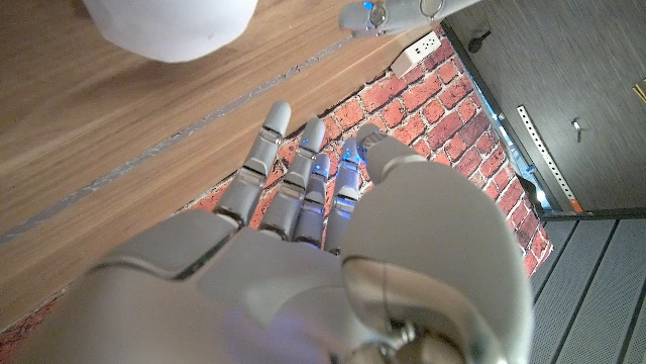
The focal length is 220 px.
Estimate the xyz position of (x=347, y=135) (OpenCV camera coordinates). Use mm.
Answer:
(56, -136, 613)

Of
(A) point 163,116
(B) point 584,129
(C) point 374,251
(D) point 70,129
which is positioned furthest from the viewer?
(B) point 584,129

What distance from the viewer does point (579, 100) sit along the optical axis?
4.318 feet

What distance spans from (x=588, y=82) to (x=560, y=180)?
667 millimetres

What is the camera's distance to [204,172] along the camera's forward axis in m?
0.384

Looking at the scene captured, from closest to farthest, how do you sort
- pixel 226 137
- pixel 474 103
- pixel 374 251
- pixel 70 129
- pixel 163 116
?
pixel 374 251, pixel 70 129, pixel 163 116, pixel 226 137, pixel 474 103

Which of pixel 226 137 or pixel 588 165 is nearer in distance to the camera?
pixel 226 137

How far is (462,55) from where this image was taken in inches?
62.46

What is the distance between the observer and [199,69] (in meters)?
0.183

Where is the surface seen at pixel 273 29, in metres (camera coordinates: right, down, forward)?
(-0.049, -0.134, 0.203)

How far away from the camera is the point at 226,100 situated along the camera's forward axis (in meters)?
0.247

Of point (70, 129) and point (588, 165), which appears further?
point (588, 165)

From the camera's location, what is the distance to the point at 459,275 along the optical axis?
4.4 cm

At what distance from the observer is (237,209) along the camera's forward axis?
9.6cm

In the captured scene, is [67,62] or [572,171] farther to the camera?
[572,171]

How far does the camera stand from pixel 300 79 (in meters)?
0.329

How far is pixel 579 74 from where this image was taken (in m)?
1.256

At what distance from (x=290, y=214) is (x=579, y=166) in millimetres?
2203

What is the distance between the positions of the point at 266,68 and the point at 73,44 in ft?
0.524

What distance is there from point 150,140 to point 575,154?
220.8cm

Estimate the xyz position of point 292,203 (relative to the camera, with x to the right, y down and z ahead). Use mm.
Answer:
(-18, 7, 118)

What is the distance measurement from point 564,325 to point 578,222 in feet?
2.831

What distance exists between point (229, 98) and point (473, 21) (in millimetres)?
1832
